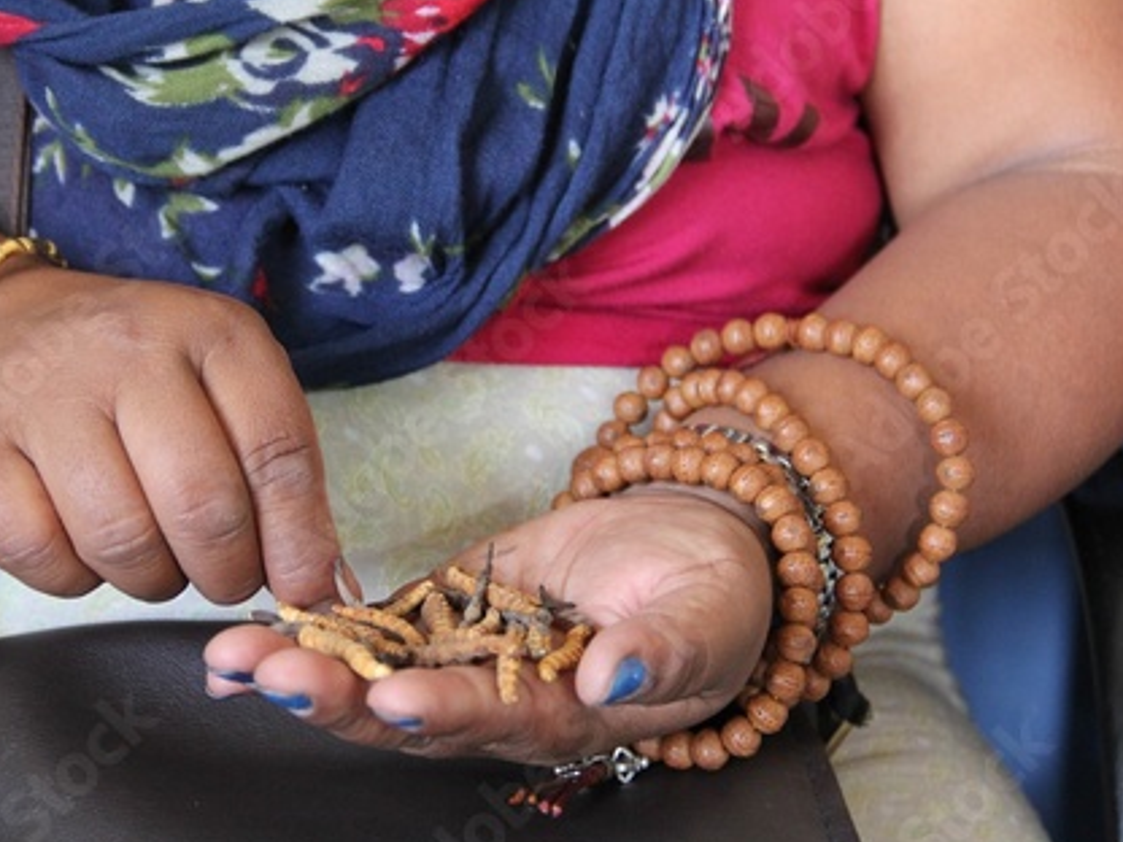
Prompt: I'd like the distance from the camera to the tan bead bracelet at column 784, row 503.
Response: ~64.0 cm.

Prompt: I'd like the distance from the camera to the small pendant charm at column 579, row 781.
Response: ~62.2 cm.

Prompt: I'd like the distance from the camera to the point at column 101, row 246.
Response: ~70.2 cm.

